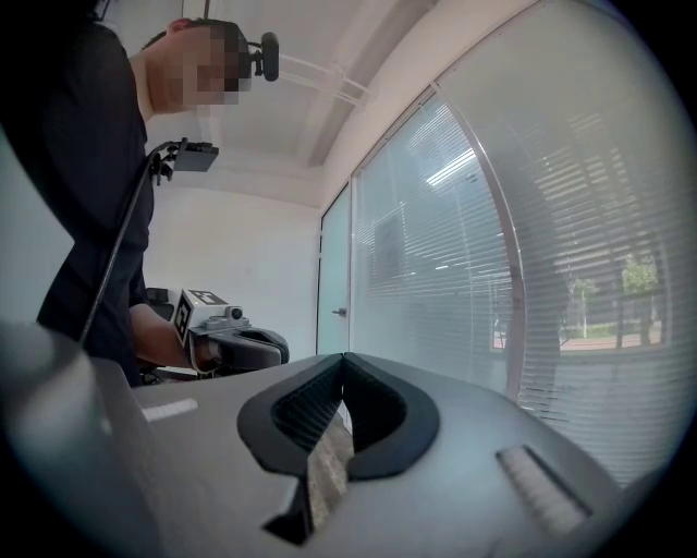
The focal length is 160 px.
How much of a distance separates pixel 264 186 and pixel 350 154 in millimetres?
1289

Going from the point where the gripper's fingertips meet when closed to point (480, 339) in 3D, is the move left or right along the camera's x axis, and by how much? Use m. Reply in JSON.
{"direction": "right", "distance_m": 0.467}

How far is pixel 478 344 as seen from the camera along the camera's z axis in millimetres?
442

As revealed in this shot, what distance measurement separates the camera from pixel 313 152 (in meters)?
2.19

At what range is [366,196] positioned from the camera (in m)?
1.20

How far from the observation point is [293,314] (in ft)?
6.33

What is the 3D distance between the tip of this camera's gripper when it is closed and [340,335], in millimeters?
1345

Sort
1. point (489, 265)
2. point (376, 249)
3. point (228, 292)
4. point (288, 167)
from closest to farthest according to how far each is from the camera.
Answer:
point (489, 265) < point (376, 249) < point (228, 292) < point (288, 167)

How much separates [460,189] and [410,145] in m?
0.49

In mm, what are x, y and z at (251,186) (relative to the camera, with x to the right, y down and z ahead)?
(-1293, -1199, 1958)

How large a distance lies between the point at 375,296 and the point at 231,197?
87.29 inches

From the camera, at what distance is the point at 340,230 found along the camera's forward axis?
159.1cm

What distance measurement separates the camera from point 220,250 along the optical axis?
1722 mm

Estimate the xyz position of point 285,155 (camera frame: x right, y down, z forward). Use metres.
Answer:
(-0.910, -1.840, 2.172)

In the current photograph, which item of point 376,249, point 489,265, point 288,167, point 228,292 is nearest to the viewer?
point 489,265

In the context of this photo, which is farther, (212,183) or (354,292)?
(212,183)

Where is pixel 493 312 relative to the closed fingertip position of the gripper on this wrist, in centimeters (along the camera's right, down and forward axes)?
(48.7, 7.2, 30.9)

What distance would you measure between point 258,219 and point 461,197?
213.8 cm

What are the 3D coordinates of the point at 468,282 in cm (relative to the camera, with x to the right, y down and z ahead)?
(44.9, 3.4, 51.1)

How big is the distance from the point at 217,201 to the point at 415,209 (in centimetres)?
235.7

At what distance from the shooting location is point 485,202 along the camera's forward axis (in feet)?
1.48

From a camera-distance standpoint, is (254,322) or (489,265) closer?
(489,265)

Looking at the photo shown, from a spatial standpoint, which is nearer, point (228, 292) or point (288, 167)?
point (228, 292)

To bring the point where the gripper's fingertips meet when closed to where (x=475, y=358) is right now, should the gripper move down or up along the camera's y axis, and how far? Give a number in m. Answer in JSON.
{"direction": "down", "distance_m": 0.239}

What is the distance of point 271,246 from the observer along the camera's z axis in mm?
1953

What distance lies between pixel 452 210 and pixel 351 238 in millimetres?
849

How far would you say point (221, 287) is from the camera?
1676 millimetres
